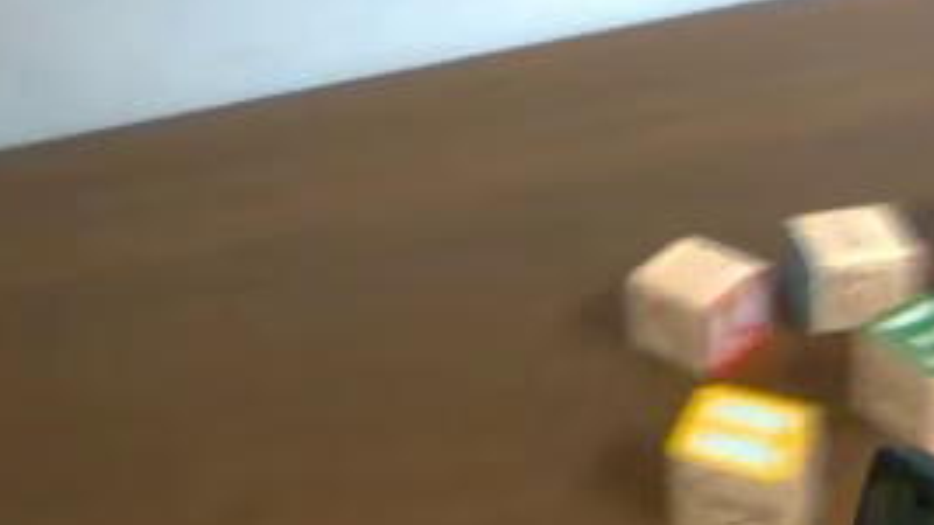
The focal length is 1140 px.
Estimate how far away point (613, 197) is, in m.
0.480
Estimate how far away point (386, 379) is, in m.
0.404
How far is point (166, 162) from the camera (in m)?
0.597
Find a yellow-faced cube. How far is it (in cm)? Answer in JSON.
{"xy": [746, 432], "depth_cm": 30.7}
